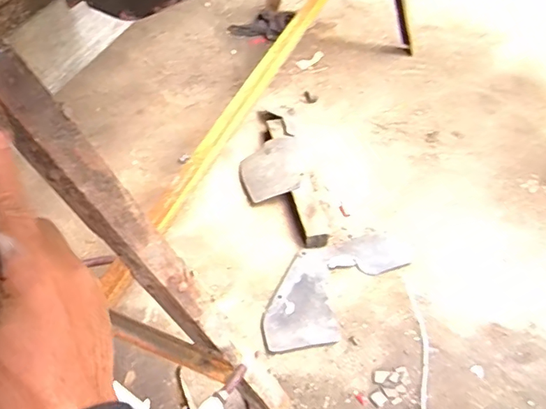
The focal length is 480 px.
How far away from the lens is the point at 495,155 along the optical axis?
42.28 inches

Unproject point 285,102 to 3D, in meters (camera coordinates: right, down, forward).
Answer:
(0.030, -0.250, 1.191)

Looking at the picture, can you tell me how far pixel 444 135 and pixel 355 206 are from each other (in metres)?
0.31

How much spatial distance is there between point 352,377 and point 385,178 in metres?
0.45

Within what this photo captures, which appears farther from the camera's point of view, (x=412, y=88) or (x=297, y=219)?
(x=412, y=88)

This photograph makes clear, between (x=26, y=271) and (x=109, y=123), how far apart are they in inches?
37.35

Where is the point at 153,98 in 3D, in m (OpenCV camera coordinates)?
(-0.293, -0.262, 1.192)

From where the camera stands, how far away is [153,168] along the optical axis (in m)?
1.05

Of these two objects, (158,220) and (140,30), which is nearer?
(158,220)

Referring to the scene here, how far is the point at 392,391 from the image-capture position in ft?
2.47

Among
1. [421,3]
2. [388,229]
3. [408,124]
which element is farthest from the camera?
[421,3]

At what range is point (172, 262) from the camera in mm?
521

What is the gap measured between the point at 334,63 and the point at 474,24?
0.45 metres

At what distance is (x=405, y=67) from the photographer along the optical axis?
128.9cm

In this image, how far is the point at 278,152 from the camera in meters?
1.05

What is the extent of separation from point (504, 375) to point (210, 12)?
47.92 inches

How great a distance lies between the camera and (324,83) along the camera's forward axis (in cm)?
125.2

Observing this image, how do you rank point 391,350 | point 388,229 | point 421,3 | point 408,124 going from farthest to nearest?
point 421,3 > point 408,124 > point 388,229 > point 391,350

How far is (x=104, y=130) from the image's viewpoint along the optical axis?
112.3 centimetres

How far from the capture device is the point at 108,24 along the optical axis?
0.48 metres

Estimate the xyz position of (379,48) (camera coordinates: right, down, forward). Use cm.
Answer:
(29.8, -43.7, 135.3)

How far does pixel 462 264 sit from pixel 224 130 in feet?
1.67

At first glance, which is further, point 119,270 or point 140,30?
point 140,30
